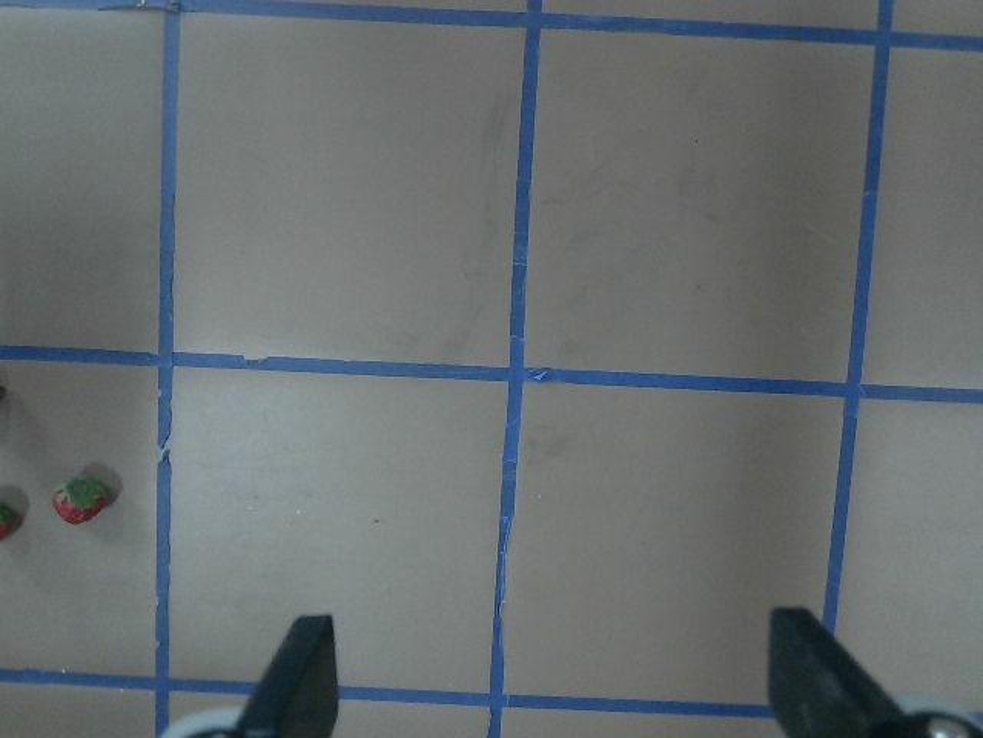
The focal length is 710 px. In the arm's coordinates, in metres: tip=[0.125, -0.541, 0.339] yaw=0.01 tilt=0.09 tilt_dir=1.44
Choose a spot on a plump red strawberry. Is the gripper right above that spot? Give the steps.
Plump red strawberry: pixel (80, 498)
Going straight down, the gripper lands at: (510, 445)
Error right in the picture ≈ -0.291 m
Error up in the picture ≈ -0.027 m
Picture right, in the arm's axes = (cos(yaw), sin(yaw)) = (cos(0.01), sin(0.01)) = (1.000, 0.010)
Picture up, in the arm's axes = (-sin(yaw), cos(yaw)) = (-0.010, 1.000)
Move = error right × picture right + error up × picture up = -0.291 × (1.000, 0.010) + (-0.027) × (-0.010, 1.000) = (-0.291, -0.030) m
Goal = tip + move = (0.125, -0.541) + (-0.291, -0.030) = (-0.166, -0.571) m
Distance to move = √((-0.291)² + (-0.030)²) = 0.293 m
Lined up (within 0.02 m)? 0.293 ≥ 0.02, so no
